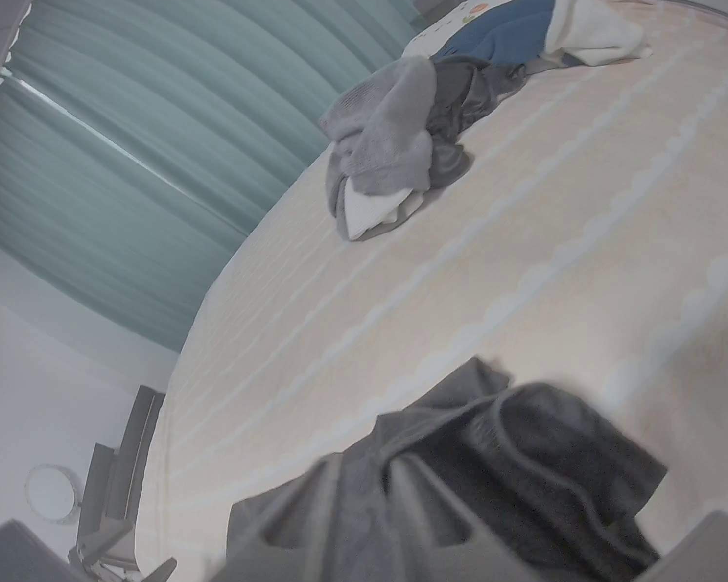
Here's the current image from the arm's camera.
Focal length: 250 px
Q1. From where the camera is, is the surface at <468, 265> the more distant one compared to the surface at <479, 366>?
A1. yes

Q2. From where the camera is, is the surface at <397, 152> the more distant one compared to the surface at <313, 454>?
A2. yes

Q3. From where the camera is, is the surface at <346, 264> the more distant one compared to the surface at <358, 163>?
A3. yes

